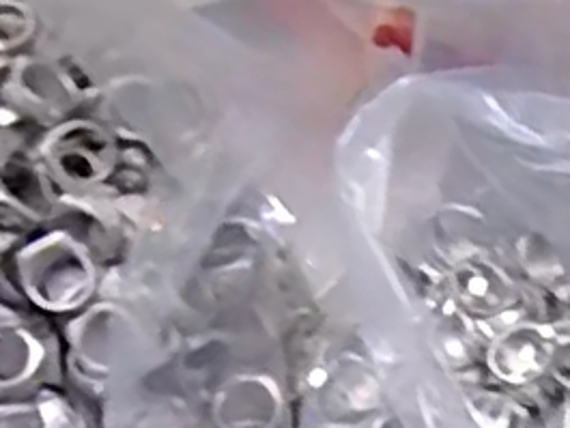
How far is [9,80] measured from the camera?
47.8cm

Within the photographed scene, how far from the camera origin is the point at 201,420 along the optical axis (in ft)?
1.57

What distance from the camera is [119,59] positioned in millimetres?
501

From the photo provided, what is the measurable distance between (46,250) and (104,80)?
0.279 feet

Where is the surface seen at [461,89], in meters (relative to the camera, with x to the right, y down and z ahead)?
(0.059, -0.042, 0.433)

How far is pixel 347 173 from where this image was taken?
1.349ft

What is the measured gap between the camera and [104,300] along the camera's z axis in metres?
0.44

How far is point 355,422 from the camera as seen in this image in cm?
40.8

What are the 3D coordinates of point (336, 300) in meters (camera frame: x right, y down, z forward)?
(0.018, 0.029, 0.441)

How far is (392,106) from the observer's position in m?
0.42

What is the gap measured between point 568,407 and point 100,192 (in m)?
0.19

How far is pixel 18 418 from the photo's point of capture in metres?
0.42

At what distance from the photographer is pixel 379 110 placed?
415 mm

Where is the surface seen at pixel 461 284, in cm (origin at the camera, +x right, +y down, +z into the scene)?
(6.0, 2.4, 43.6)
